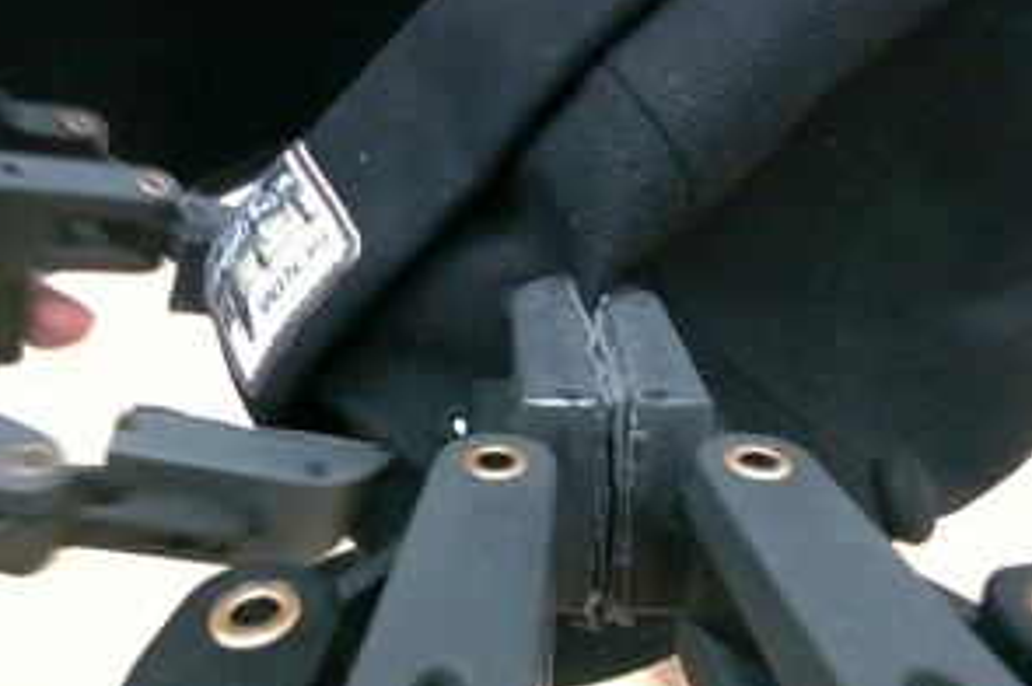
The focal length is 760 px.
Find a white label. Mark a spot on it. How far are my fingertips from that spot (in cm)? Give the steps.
Where the fingertips would meet: pixel (573, 334), depth: about 11.2 cm
White label: pixel (285, 253), depth: about 13.9 cm
Ahead = object depth - fingertip depth = 13.9 - 11.2 = 2.7 cm
Right of the fingertips: about -5.0 cm
Down from the fingertips: about -1.3 cm
Total distance = sqrt(ahead^2 + right^2 + down^2) = sqrt(2.7^2 + (-5.0)^2 + (-1.3)^2) = 5.8 cm
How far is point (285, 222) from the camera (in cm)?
14.1
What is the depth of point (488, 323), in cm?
12.8
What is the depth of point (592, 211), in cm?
9.8
